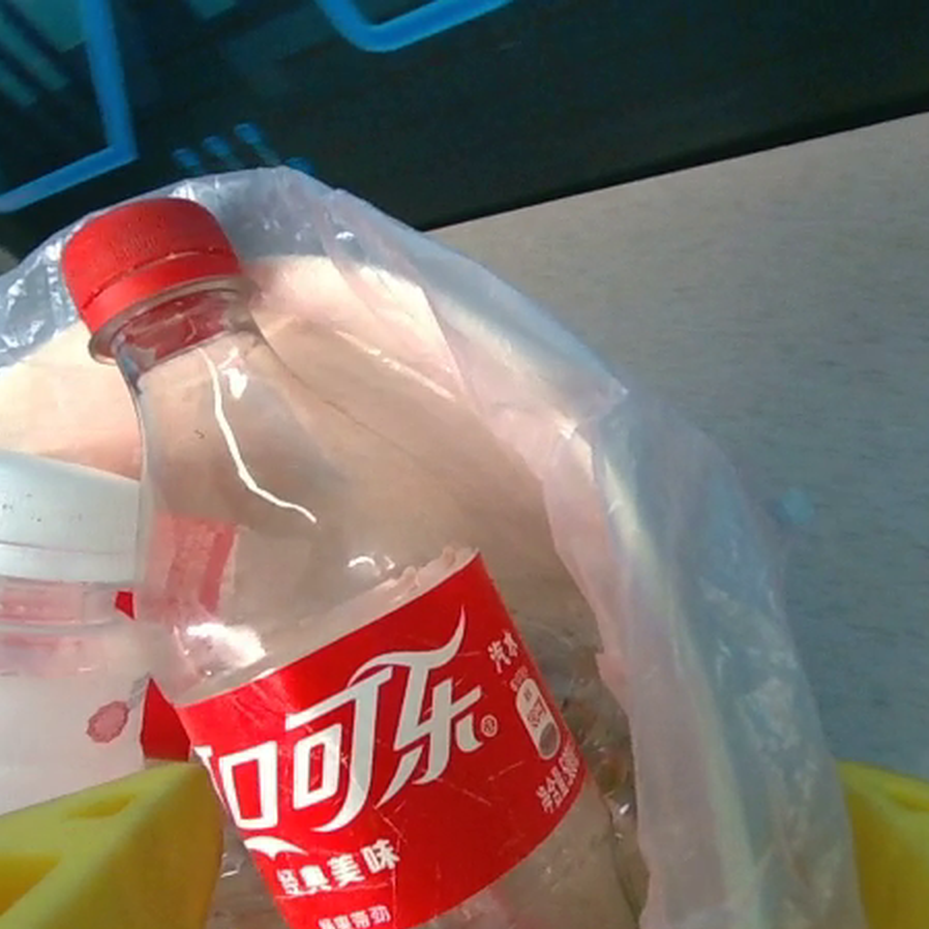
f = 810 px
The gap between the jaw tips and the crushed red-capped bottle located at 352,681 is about 25 mm.
